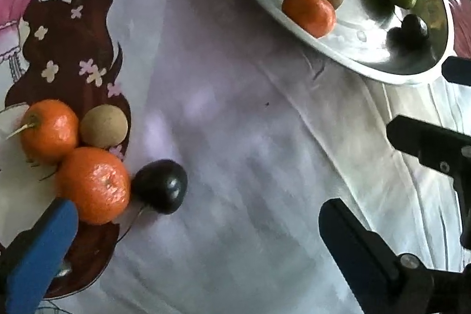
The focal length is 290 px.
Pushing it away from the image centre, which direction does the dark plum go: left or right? left
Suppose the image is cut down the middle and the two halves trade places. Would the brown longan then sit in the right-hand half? yes
